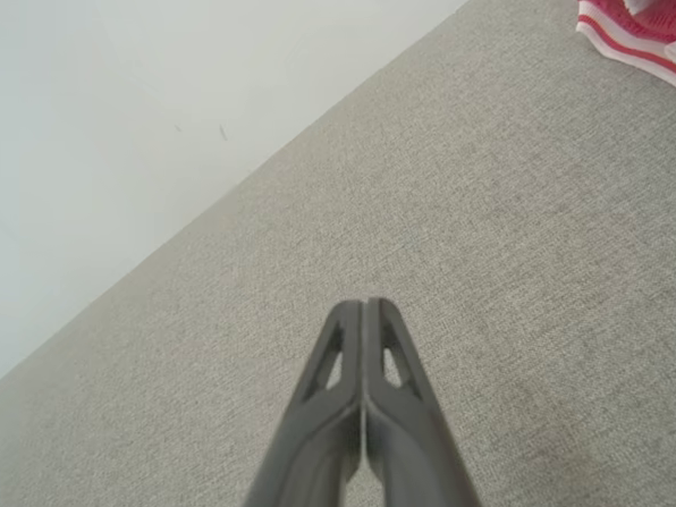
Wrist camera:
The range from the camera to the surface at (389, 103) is 15 inches.
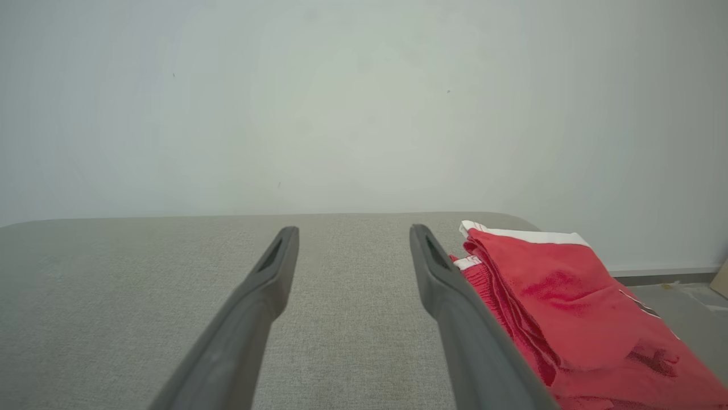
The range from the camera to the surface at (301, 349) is 10 inches.
